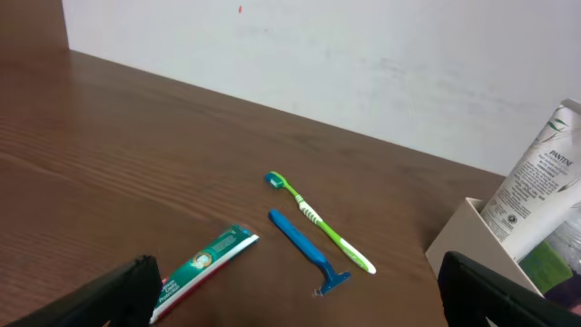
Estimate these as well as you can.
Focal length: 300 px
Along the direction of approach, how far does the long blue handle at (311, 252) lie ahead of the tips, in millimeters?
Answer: About 158 mm
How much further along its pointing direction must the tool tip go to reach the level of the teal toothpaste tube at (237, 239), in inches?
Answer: About 6.3 in
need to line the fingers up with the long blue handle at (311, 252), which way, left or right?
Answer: Right
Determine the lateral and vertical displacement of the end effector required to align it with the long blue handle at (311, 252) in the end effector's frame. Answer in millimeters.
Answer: Right: 19 mm, then down: 140 mm
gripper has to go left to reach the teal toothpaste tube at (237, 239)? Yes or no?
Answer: Yes
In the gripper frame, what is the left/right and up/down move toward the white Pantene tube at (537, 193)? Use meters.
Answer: Right: 0.211 m, then down: 0.061 m
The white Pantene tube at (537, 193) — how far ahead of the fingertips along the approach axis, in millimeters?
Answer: About 144 mm
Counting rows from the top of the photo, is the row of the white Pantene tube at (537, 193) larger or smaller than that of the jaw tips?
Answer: Smaller
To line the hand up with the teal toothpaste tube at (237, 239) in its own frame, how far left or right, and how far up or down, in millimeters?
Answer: Left: 55 mm, then down: 125 mm
